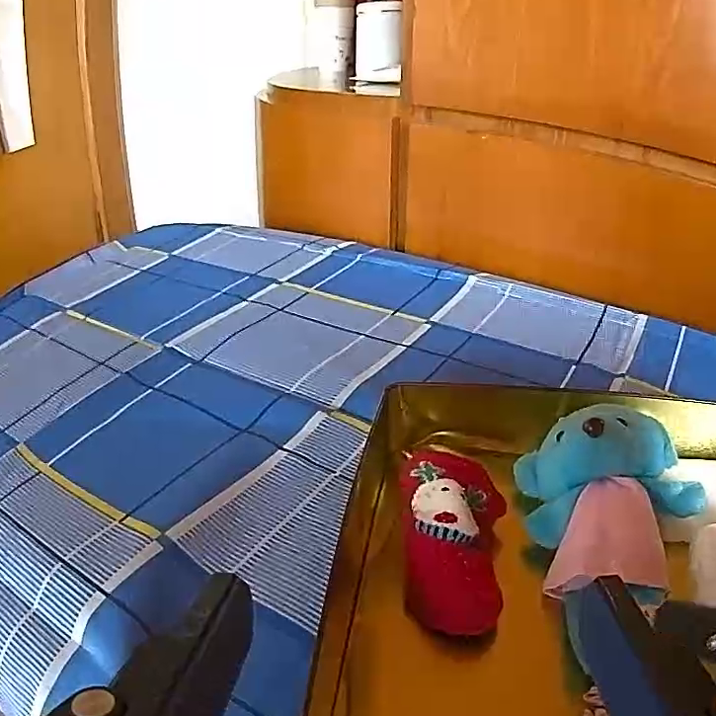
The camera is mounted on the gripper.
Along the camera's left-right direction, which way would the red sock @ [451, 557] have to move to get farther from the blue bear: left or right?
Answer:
Left
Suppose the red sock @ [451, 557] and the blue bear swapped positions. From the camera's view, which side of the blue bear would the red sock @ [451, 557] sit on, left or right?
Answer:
Right
